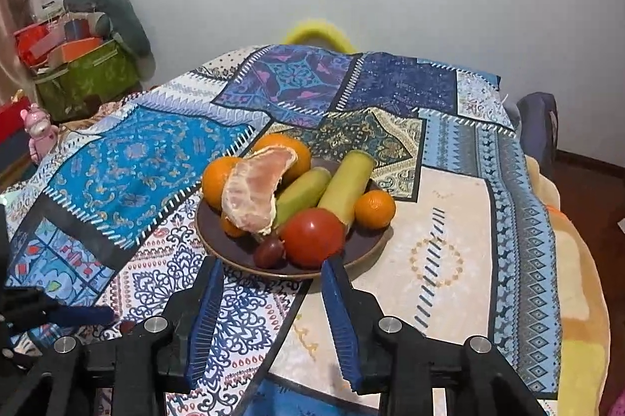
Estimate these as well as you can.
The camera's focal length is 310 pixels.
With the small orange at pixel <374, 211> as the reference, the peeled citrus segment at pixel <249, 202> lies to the left in the picture.
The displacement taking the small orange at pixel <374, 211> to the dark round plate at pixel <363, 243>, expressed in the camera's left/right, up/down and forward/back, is 8mm left, 29mm down and 5mm forward.
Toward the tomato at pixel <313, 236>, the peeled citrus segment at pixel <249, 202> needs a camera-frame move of 50mm right, 25mm down and 22mm back.
